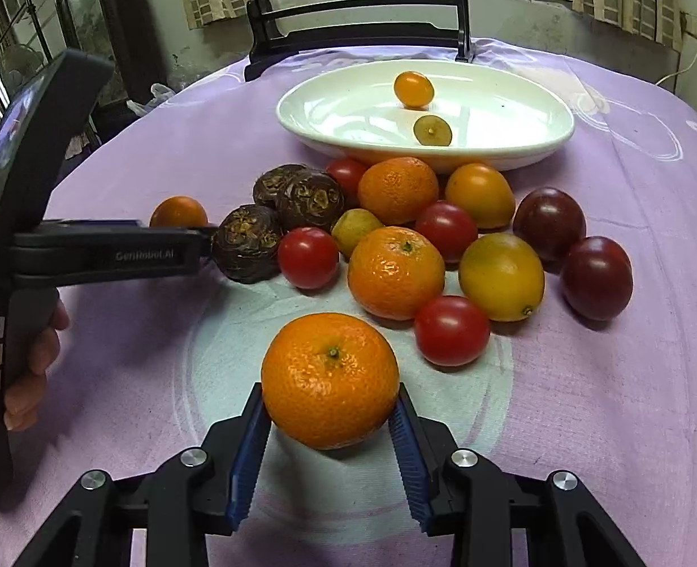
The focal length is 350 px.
Find a white oval dish. Give the pixel, then the depth in centimeters.
Answer:
(544, 128), 25 centimeters
Give the pixel coordinates of a small orange fruit.
Answer:
(414, 90)
Where in the image do you see a mandarin, and how far from the camera (in centimeters)?
Answer:
(330, 380), 10 centimeters
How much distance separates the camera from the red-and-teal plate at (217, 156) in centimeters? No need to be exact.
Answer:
Can't see any red-and-teal plate
